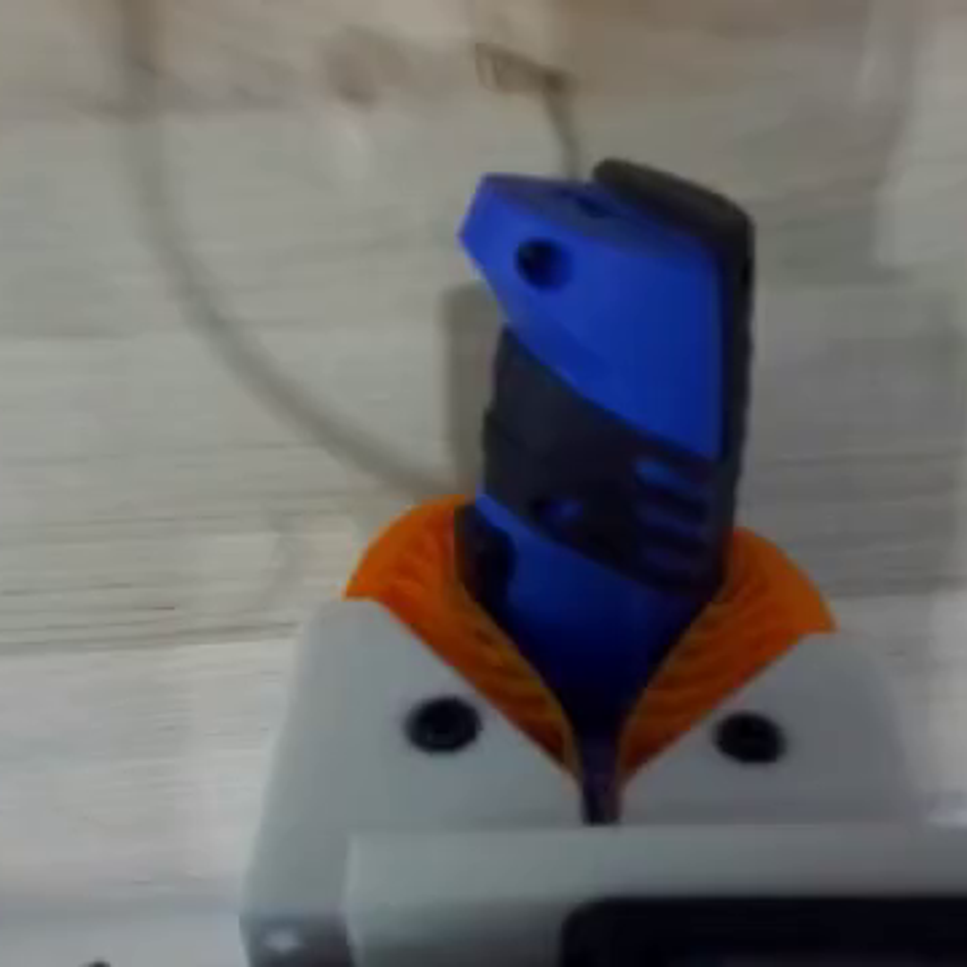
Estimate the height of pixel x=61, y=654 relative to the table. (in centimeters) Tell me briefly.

It's 0.0 centimetres up.

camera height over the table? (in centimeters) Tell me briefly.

The camera is at 21.9 centimetres.

